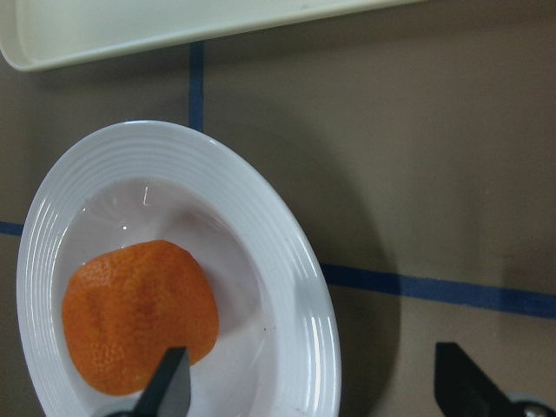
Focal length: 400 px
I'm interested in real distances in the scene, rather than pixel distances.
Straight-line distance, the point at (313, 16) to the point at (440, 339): 15.8 centimeters.
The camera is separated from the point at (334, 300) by 20.0 centimeters.
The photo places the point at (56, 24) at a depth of 27.6 centimeters.
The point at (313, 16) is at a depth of 18.9 centimeters.
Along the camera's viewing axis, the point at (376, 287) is 19.0 centimeters out.
